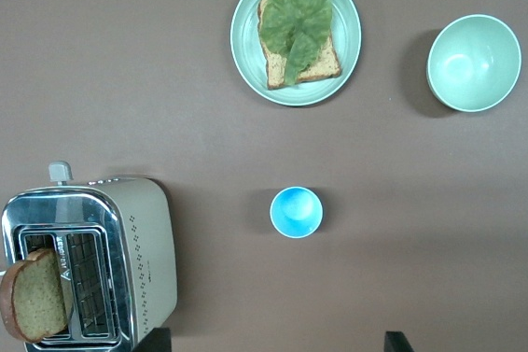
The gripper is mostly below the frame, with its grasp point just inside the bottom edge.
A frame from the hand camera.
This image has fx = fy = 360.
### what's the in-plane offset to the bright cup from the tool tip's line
0.4 centimeters right, 2.6 centimeters up.

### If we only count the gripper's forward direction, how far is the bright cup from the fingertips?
44.5 centimeters.

